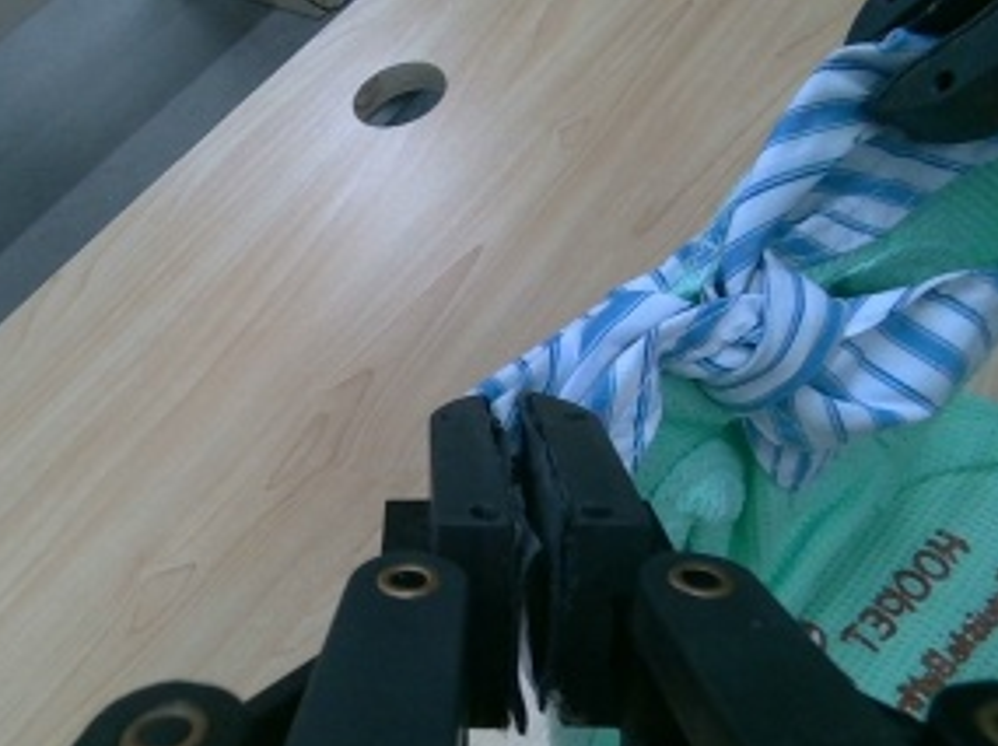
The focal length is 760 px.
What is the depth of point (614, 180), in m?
0.319
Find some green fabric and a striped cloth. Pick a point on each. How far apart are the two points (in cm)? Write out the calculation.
Green fabric: pixel (964, 555), depth ~ 20.9 cm
Striped cloth: pixel (831, 369), depth ~ 12.6 cm
Difference across the image ~ 9.4 cm
Depth difference = 20.9 - 12.6 = 8.3 cm
Distance = sqrt(difference across the image**2 + depth difference**2) = sqrt(9.4**2 + 8.3**2) = 12.5 cm
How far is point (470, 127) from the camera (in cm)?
35.7
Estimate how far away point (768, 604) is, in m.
0.066
